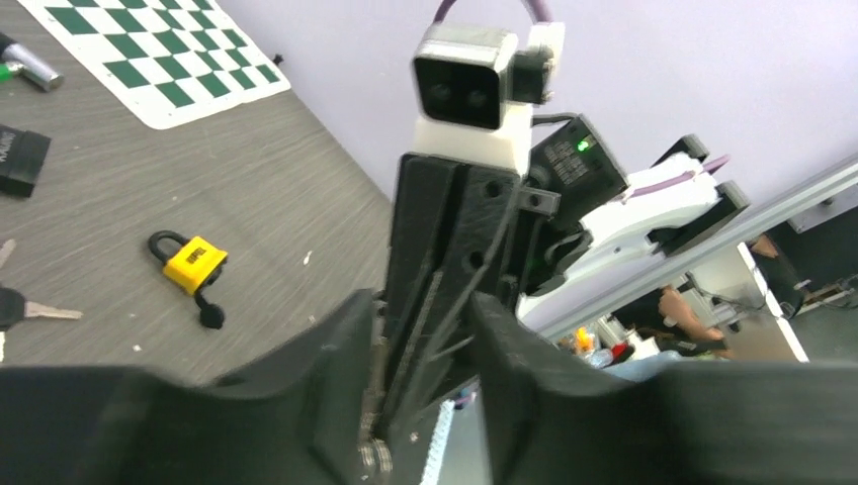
[request] Switching this landscape shot to portrait by rotating it 90 degrees to the right, is the yellow padlock above or below the small silver key at (x=36, y=310)?
[reply] Below.
[request] From the camera's view, which side of the yellow padlock, right or left, is nearer to the gripper?
[reply] Right.
[request] From the middle of the image, which direction, right or left, should a sideways sweep go so that it meets the small silver key at (x=36, y=310) on its way to the border?
[reply] Left.
